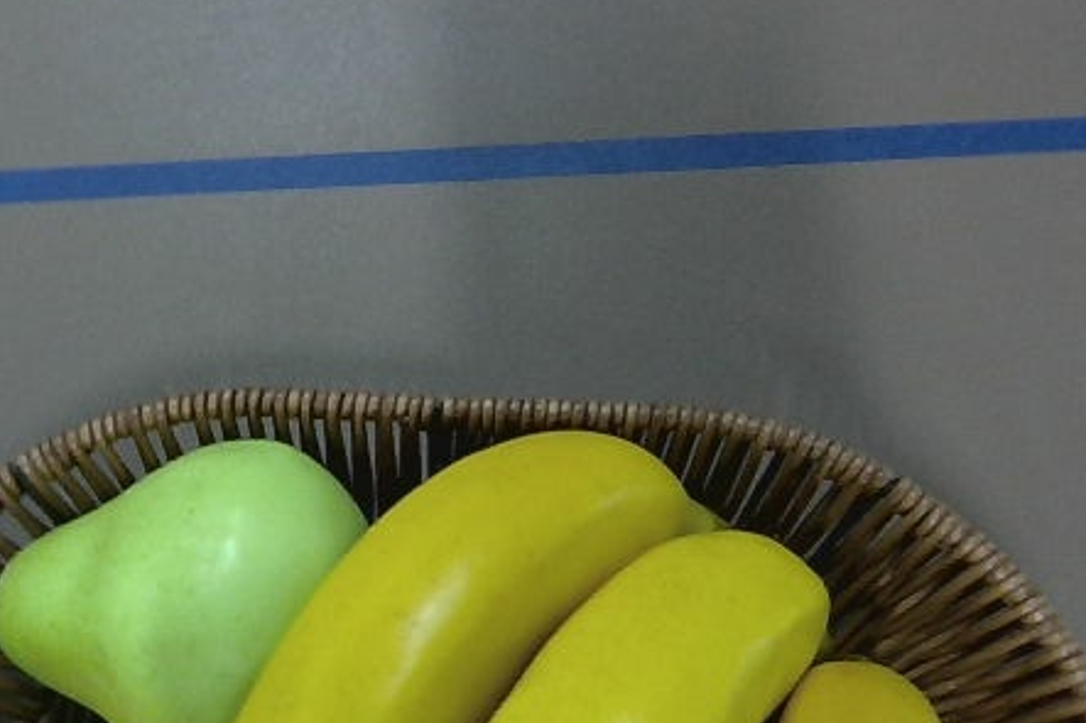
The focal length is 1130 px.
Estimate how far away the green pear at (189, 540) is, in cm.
23.9
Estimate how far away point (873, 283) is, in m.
0.309
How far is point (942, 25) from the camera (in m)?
0.320
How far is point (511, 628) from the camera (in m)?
0.201
